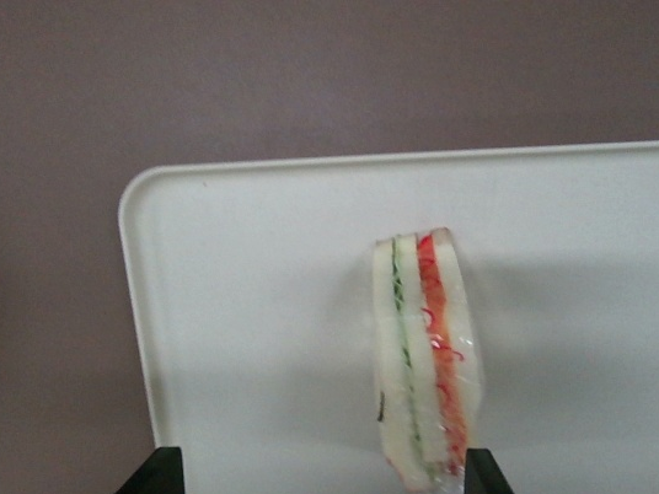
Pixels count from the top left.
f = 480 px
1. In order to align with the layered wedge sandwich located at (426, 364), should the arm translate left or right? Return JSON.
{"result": "right"}
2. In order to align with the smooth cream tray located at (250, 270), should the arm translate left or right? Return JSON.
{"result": "left"}
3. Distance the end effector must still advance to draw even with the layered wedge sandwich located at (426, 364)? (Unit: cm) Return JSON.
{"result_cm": 9.7}
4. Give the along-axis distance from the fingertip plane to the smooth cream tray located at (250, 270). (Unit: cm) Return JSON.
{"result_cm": 15.5}
